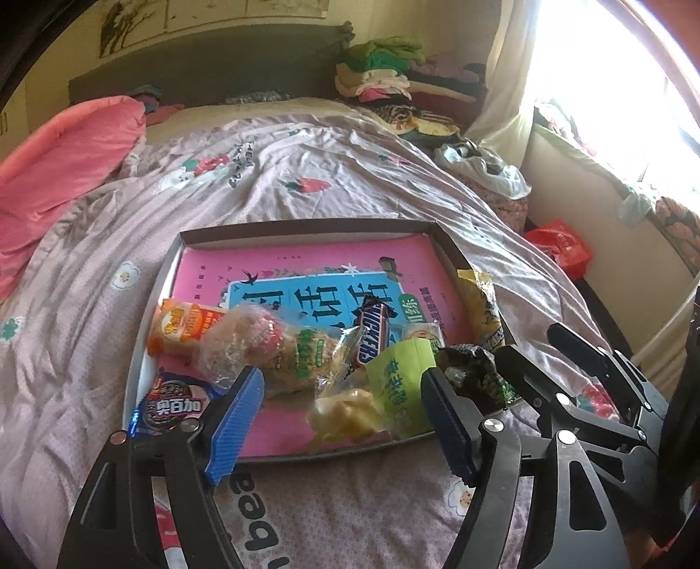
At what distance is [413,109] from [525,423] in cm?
161.1

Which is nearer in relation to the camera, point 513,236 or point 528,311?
point 528,311

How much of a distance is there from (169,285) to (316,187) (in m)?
0.283

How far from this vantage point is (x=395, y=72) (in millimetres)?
1162

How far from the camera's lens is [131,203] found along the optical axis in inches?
12.39

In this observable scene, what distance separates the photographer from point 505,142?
1214 millimetres

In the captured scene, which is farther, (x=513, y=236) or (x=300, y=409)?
(x=513, y=236)

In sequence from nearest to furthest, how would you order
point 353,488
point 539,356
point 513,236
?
point 353,488, point 539,356, point 513,236

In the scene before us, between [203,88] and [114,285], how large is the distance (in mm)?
1880

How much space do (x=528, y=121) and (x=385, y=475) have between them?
1.876 meters

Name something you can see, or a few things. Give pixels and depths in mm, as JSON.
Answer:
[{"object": "bedspread", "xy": [306, 184], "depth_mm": 417}]

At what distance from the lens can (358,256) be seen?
29.0 centimetres

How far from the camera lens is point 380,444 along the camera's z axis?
0.143 m

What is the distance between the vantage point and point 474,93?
47.43 inches

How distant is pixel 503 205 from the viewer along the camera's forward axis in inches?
43.38

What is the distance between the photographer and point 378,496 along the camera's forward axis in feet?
0.476

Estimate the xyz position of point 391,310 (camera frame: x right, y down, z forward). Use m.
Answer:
(0.043, 0.010, 0.244)

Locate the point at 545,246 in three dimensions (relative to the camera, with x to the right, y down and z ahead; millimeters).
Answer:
(1023, -269, 1082)
